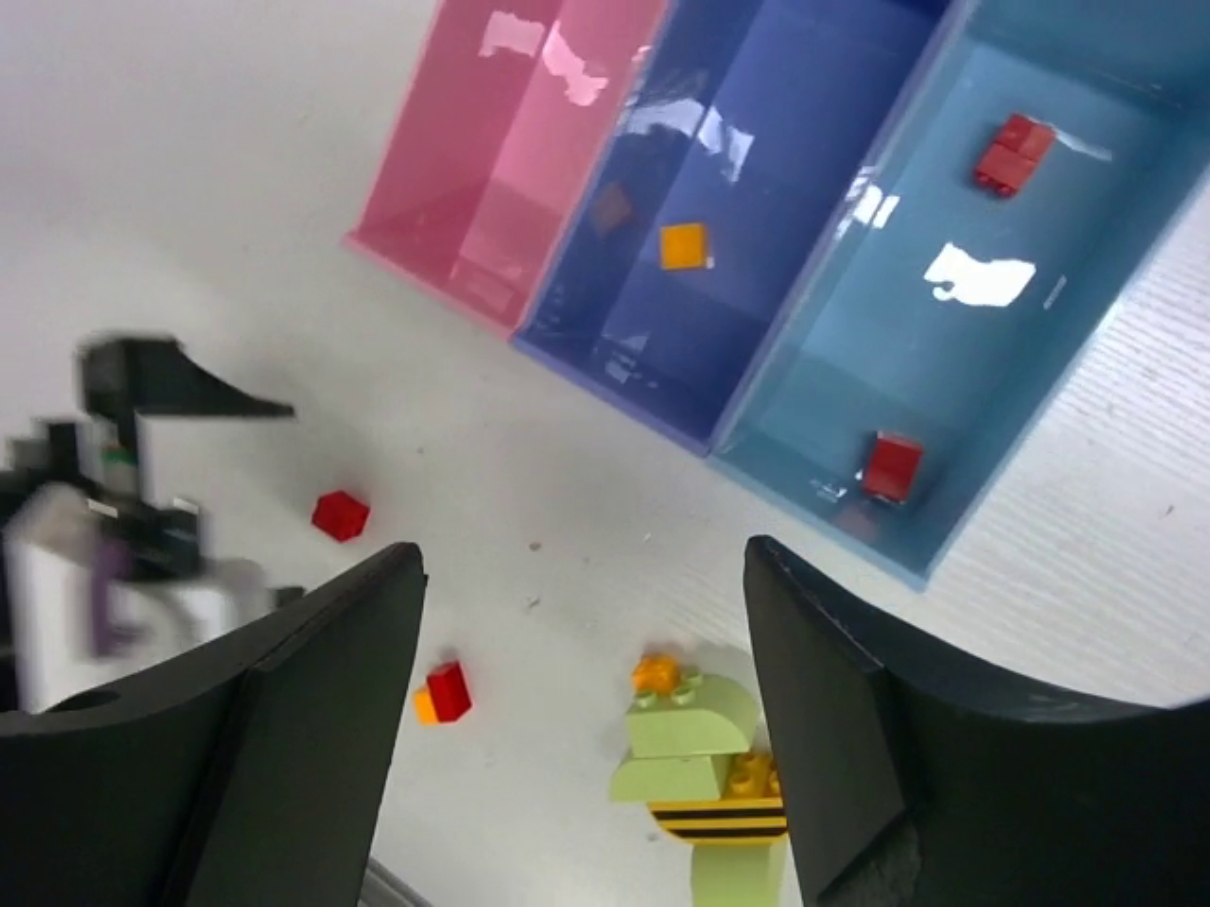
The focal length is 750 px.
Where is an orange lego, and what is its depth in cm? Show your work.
Position in the image: (683, 246)
Opposite edges: (658, 247), (708, 247)
Apparent size = 708 - 658 = 50 px
Physical size ~ 1.9 cm
Depth = focal length * physical size / apparent size = 750 * 1.9 / 50 = 28.5 cm
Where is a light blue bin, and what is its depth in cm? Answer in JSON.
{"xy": [984, 376], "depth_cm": 26.4}
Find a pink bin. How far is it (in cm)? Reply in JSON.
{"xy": [473, 189], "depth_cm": 31.0}
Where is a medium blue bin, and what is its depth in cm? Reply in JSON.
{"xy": [776, 114], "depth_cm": 27.4}
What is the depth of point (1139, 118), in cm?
23.8
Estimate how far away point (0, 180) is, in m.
0.413
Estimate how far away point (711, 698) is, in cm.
29.9
